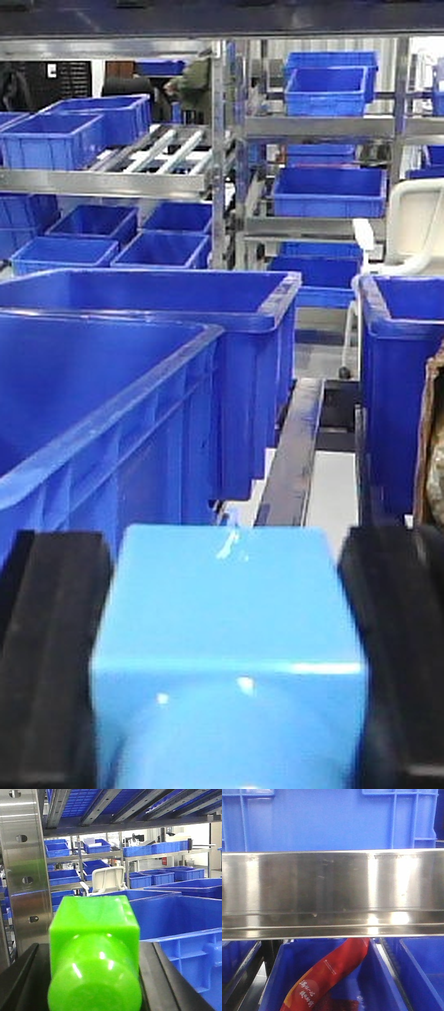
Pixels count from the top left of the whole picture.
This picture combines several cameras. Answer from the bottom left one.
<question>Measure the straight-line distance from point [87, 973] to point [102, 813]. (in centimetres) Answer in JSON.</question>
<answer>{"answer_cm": 102}</answer>
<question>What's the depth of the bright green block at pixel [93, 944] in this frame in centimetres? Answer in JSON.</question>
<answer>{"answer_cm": 8}</answer>
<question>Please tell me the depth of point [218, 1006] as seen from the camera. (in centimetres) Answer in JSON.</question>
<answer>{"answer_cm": 35}</answer>
